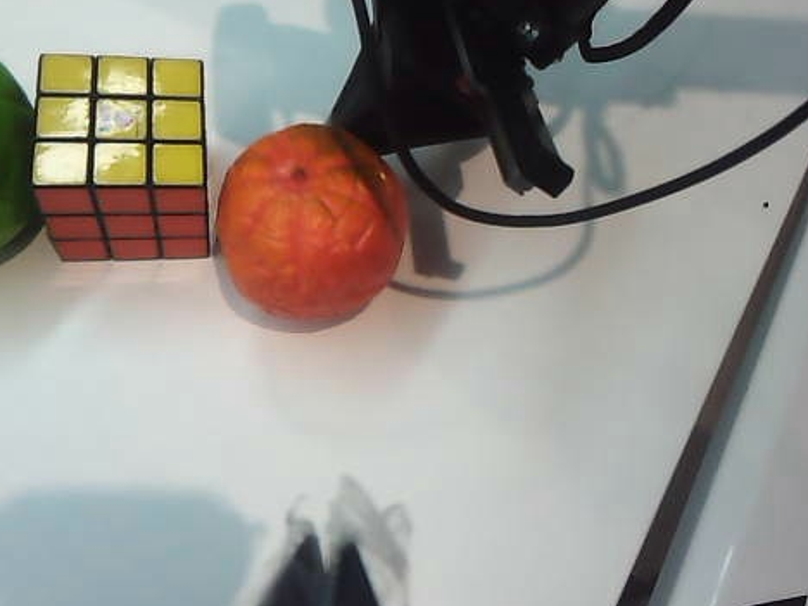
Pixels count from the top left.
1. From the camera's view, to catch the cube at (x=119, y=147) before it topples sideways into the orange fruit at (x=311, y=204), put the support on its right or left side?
right
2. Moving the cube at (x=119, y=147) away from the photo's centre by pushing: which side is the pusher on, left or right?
right
